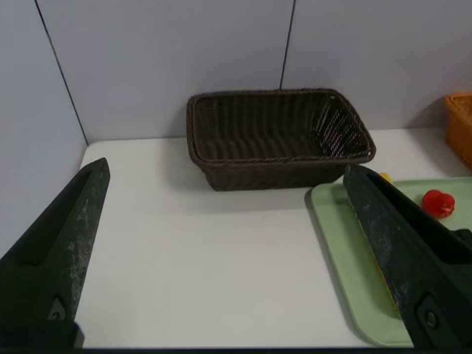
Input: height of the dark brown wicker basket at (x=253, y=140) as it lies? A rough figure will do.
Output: Roughly 0.10 metres.
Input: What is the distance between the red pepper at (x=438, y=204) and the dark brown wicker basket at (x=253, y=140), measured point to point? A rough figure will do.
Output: Roughly 0.33 metres.
